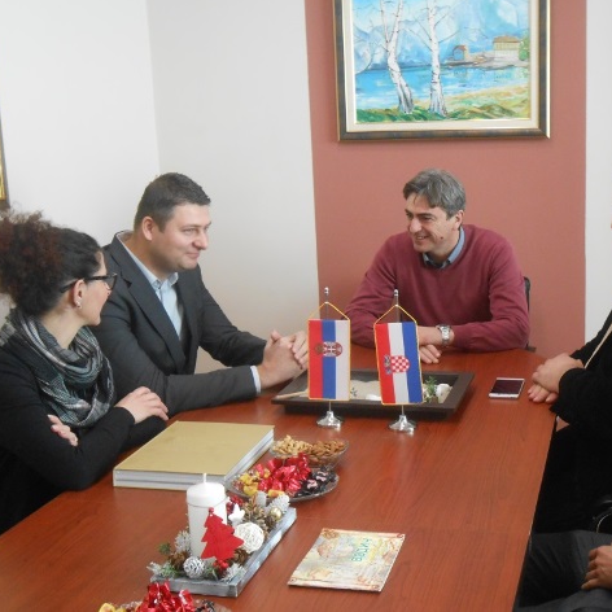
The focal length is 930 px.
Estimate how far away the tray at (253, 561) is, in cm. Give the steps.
Edge pixels: (155, 580), (296, 510)
Real size ≈ 26.1 cm
Size in pixels = √((296 − 155)² + (580 − 510)²) = 157 px
Distance = focal length × real size ÷ size in pixels = 930 × 26.1 ÷ 157 = 154.6 cm
